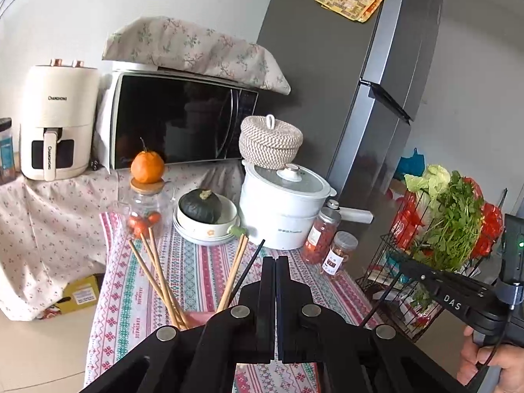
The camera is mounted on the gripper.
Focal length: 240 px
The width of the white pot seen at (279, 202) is 20.9 centimetres.
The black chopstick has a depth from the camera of 59.4 centimetres.
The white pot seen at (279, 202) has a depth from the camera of 55.5 centimetres.
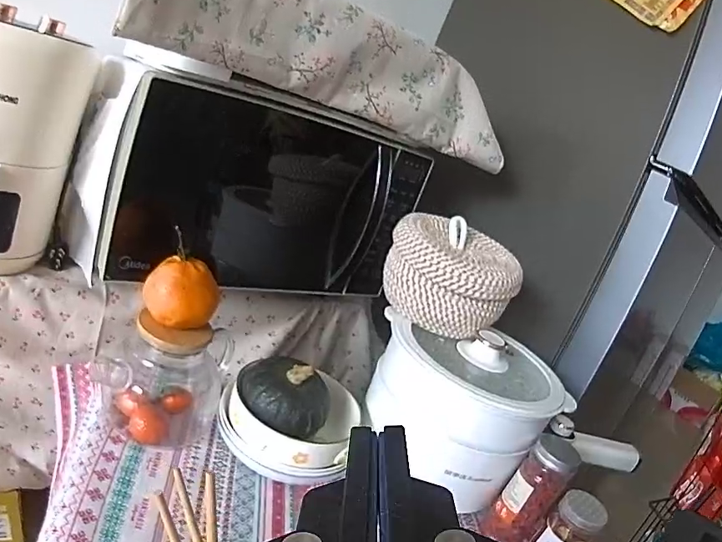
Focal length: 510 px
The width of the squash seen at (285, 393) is 10.8 centimetres.
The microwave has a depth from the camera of 65.7 centimetres.
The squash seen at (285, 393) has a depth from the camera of 53.9 centimetres.
